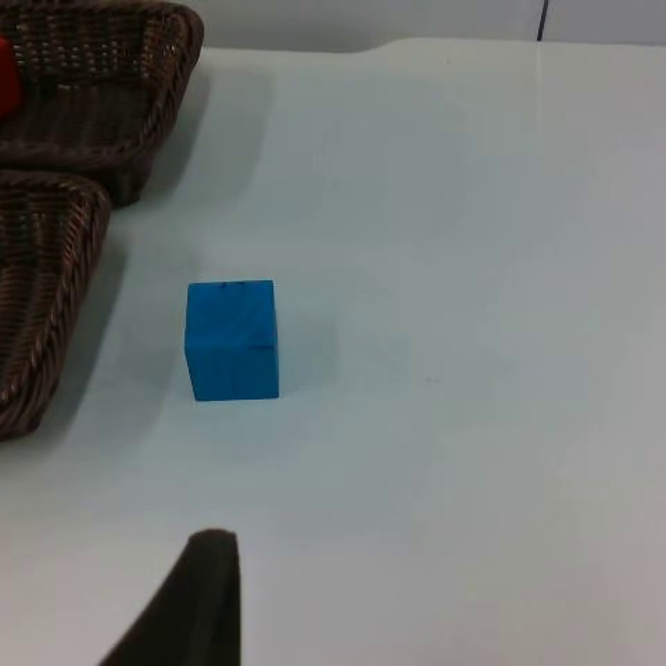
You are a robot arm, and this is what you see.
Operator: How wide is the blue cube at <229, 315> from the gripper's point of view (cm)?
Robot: Around 4.9 cm
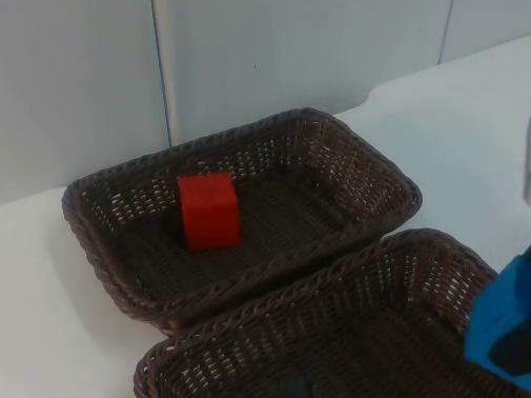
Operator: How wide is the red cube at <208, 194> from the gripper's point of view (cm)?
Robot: Around 4.8 cm
